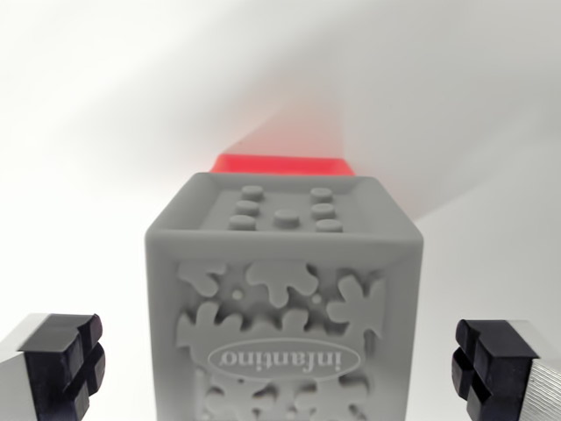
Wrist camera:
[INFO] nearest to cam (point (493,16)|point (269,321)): point (269,321)
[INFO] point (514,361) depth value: 9.1 centimetres
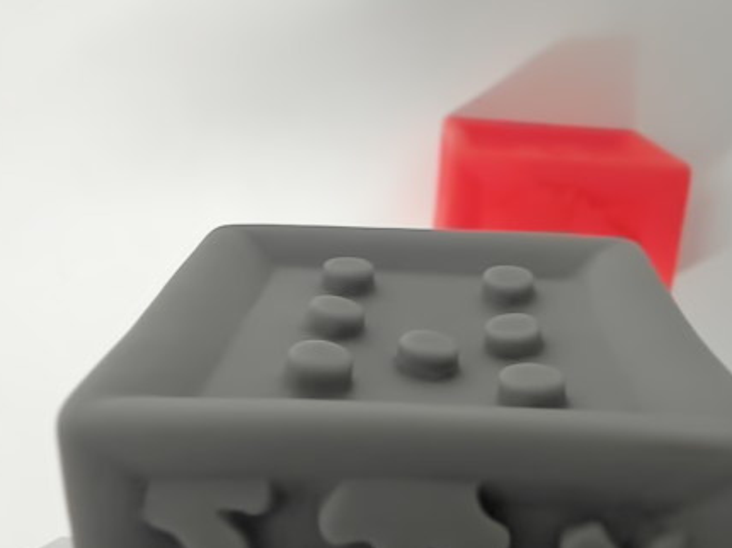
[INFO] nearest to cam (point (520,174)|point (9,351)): point (520,174)
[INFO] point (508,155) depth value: 18.8 centimetres
